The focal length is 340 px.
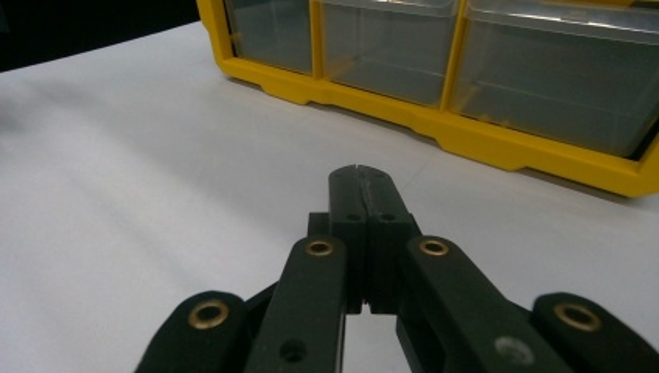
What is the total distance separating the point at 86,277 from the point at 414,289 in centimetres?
18.2

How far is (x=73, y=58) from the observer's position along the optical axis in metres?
0.458

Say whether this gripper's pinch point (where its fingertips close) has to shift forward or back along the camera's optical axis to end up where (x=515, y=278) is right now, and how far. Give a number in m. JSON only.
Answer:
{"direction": "forward", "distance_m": 0.058}

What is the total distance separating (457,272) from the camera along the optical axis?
0.212 feet

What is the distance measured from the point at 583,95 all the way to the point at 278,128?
21.6cm

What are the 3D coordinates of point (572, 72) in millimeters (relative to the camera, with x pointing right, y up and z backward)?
(140, 65, -192)

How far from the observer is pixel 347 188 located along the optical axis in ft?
0.332

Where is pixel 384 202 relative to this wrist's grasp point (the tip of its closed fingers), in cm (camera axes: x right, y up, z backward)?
(0.6, 0.2, 2.2)

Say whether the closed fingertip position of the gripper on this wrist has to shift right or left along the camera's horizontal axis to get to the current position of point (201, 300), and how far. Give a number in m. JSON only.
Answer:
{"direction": "left", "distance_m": 0.032}

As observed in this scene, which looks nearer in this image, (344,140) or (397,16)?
(397,16)

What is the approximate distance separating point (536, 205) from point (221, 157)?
0.732 ft

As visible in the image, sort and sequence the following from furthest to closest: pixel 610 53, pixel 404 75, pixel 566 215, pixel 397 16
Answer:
pixel 404 75
pixel 397 16
pixel 566 215
pixel 610 53

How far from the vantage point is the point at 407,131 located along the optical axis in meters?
0.286

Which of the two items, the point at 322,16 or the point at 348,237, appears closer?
the point at 348,237

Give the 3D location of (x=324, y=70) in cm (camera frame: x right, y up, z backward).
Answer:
(-0.4, 10.4, -30.3)

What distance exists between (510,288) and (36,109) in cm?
43.6

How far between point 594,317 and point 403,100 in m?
0.233

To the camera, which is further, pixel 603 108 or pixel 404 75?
pixel 404 75

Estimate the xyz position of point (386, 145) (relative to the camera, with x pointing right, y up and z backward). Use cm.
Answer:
(4.6, 3.3, -27.0)

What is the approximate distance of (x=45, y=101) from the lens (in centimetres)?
34.7

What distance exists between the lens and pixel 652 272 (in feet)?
0.560

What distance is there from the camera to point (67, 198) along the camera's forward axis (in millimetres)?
227

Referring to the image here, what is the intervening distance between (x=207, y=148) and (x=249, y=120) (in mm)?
53

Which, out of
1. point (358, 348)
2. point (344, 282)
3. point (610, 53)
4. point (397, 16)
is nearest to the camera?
point (344, 282)

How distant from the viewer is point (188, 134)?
0.953ft

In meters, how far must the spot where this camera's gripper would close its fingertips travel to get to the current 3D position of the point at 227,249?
0.106

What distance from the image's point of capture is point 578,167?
0.207 metres
